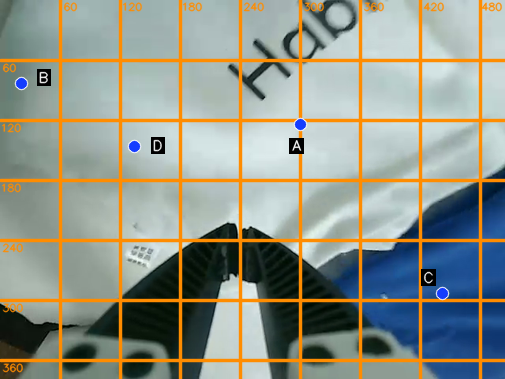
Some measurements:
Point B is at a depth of 164 mm.
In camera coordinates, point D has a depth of 177 mm.
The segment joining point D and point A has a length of 83 mm.
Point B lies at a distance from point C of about 230 mm.
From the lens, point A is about 165 mm away.
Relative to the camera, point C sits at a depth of 185 mm.
